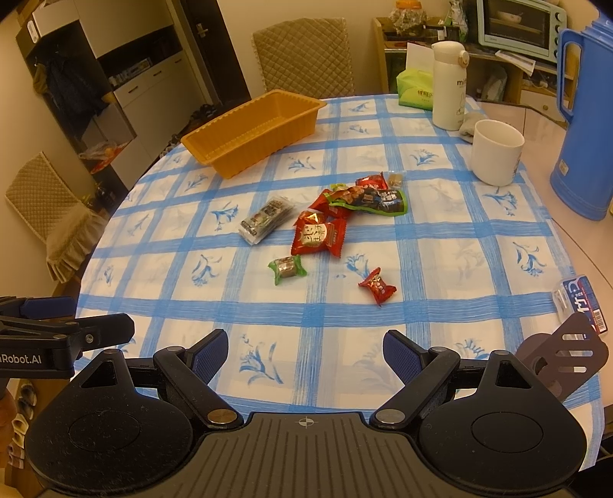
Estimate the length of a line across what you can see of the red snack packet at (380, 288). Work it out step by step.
True span: about 3.4 cm
Opposite edges: (368, 275), (389, 298)
Apparent span = sqrt((389 - 368)^2 + (298 - 275)^2) = 31 px
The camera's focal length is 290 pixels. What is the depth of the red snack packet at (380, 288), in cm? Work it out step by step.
Distance = focal length * true span / apparent span = 290 * 3.4 / 31 = 31.8 cm
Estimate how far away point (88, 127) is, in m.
1.714
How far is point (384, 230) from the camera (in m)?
0.364
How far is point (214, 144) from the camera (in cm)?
61.0
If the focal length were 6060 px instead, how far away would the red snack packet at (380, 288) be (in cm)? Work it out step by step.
Distance = focal length * true span / apparent span = 6060 * 3.4 / 31 = 664.6 cm
